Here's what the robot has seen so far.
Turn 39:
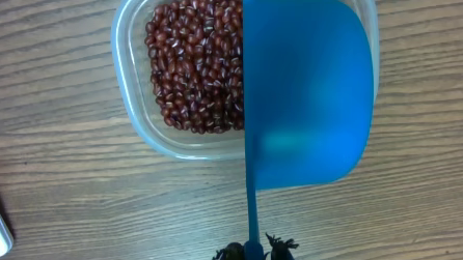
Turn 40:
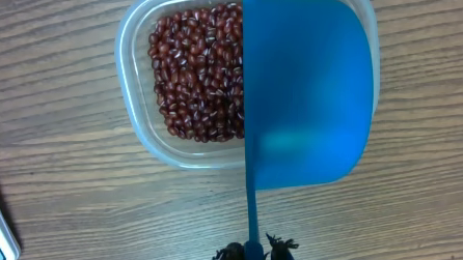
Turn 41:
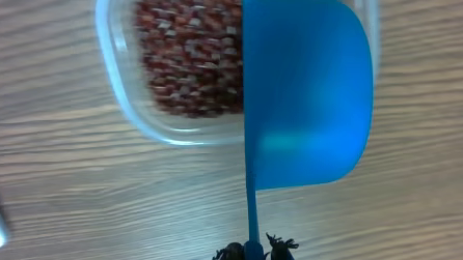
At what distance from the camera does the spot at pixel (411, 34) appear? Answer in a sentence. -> Along the camera's viewing axis, the spot at pixel (411, 34) is 262 mm out.
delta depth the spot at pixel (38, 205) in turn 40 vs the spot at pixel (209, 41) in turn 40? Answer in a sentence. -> From the camera, the spot at pixel (38, 205) in turn 40 is more distant than the spot at pixel (209, 41) in turn 40 by 87 mm.
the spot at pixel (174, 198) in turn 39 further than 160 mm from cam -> Yes
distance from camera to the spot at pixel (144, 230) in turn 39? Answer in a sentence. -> The distance between the lens and the spot at pixel (144, 230) in turn 39 is 322 mm.
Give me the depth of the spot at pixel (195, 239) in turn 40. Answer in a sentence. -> The spot at pixel (195, 239) in turn 40 is at a depth of 323 mm.
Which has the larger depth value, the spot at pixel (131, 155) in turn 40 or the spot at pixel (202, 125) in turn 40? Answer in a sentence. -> Between the spot at pixel (131, 155) in turn 40 and the spot at pixel (202, 125) in turn 40, the one lying at greater depth is the spot at pixel (131, 155) in turn 40.
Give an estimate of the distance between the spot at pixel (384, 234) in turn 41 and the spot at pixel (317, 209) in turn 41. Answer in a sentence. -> The 3D distance between the spot at pixel (384, 234) in turn 41 and the spot at pixel (317, 209) in turn 41 comes to 80 mm.
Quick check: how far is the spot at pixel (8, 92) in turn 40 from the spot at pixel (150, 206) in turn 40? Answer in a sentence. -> The spot at pixel (150, 206) in turn 40 lies at a distance from the spot at pixel (8, 92) in turn 40 of about 145 mm.
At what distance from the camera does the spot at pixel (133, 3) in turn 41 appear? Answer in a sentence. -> Seen from the camera, the spot at pixel (133, 3) in turn 41 lies at a depth of 211 mm.
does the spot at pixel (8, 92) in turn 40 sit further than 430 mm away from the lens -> No
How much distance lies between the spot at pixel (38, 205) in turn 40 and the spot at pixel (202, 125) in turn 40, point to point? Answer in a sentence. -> The segment joining the spot at pixel (38, 205) in turn 40 and the spot at pixel (202, 125) in turn 40 has a length of 182 mm.
